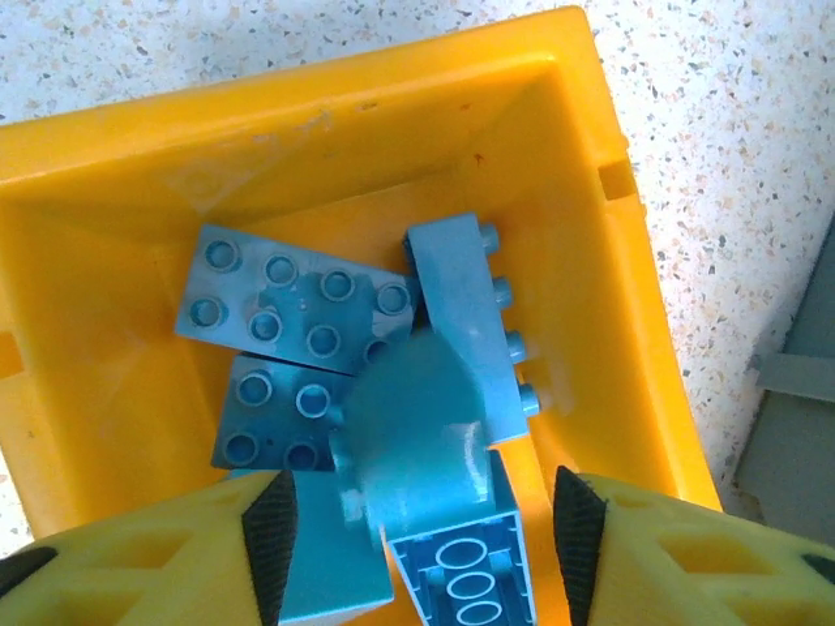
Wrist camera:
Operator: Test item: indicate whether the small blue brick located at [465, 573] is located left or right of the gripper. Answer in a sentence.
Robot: Measured against the claw, the small blue brick located at [465, 573] lies right.
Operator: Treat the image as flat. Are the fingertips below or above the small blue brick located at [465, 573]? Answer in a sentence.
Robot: The fingertips appear above the small blue brick located at [465, 573] in the image.
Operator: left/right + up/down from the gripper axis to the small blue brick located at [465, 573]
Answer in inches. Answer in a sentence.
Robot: The sideways and vertical offset from the gripper's axis to the small blue brick located at [465, 573] is 0.4 inches right and 1.6 inches down.
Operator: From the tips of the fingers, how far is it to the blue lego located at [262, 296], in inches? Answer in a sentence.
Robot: From the fingertips, the distance to the blue lego located at [262, 296] comes to 2.8 inches.
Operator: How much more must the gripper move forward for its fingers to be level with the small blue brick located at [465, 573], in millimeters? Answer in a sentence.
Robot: In the pointing direction, the distance still to close between the jaws and the small blue brick located at [465, 573] is 14 millimeters.
